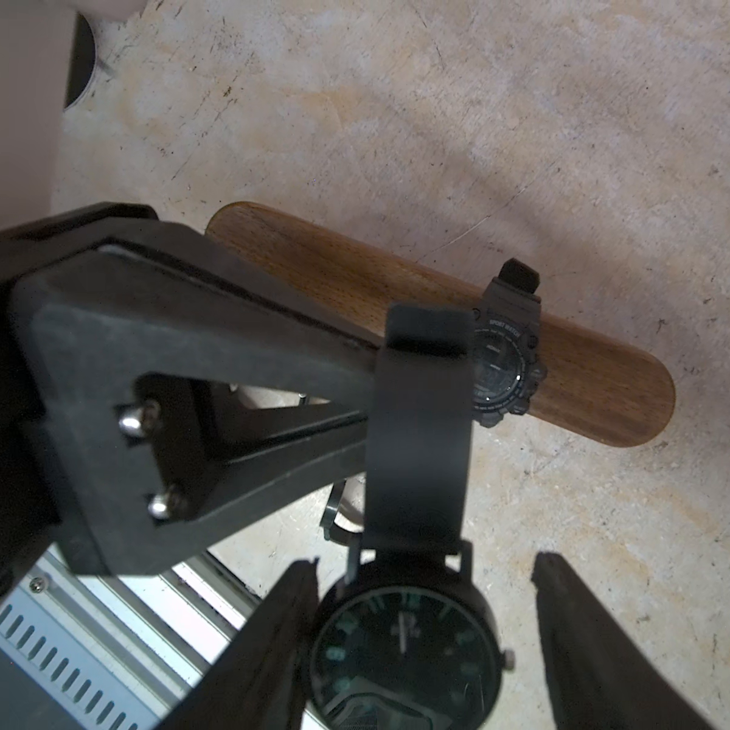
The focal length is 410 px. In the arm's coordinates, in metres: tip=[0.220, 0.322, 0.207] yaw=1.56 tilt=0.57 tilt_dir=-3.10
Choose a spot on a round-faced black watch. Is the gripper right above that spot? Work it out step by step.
Round-faced black watch: pixel (406, 658)
Spot straight below the gripper: (424, 592)
Offset right in the image ≈ -0.003 m
Offset up in the image ≈ -0.004 m
Image right, in the arm's axes = (cos(yaw), sin(yaw)) = (cos(1.56), sin(1.56)) = (0.011, 1.000)
Image up, in the arm's axes = (-sin(yaw), cos(yaw)) = (-1.000, 0.011)
Move = offset right · image right + offset up · image up = -0.003 · (0.011, 1.000) + (-0.004) · (-1.000, 0.011) = (0.004, -0.003) m
Goal = tip + move = (0.220, 0.322) + (0.004, -0.003) = (0.224, 0.319) m
Distance to move = √(0.004² + (-0.003)²) = 0.005 m
Lined up (within 0.02 m)? 0.005 < 0.02, so yes
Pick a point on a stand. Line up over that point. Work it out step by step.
Stand: pixel (592, 385)
Spot straight below the gripper: (424, 592)
Offset right in the image ≈ 0.080 m
Offset up in the image ≈ 0.050 m
Image right, in the arm's axes = (cos(yaw), sin(yaw)) = (cos(1.56), sin(1.56)) = (0.011, 1.000)
Image up, in the arm's axes = (-sin(yaw), cos(yaw)) = (-1.000, 0.011)
Move = offset right · image right + offset up · image up = 0.080 · (0.011, 1.000) + 0.050 · (-1.000, 0.011) = (-0.049, 0.081) m
Goal = tip + move = (0.220, 0.322) + (-0.049, 0.081) = (0.171, 0.403) m
Distance to move = √((-0.049)² + 0.081²) = 0.095 m
Already lined up (within 0.02 m)? 0.095 ≥ 0.02, so no
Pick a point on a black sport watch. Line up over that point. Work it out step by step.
Black sport watch: pixel (504, 367)
Spot straight below the gripper: (424, 592)
Offset right in the image ≈ 0.033 m
Offset up in the image ≈ 0.057 m
Image right, in the arm's axes = (cos(yaw), sin(yaw)) = (cos(1.56), sin(1.56)) = (0.011, 1.000)
Image up, in the arm's axes = (-sin(yaw), cos(yaw)) = (-1.000, 0.011)
Move = offset right · image right + offset up · image up = 0.033 · (0.011, 1.000) + 0.057 · (-1.000, 0.011) = (-0.057, 0.034) m
Goal = tip + move = (0.220, 0.322) + (-0.057, 0.034) = (0.163, 0.356) m
Distance to move = √((-0.057)² + 0.034²) = 0.066 m
Already lined up (within 0.02 m)? 0.066 ≥ 0.02, so no
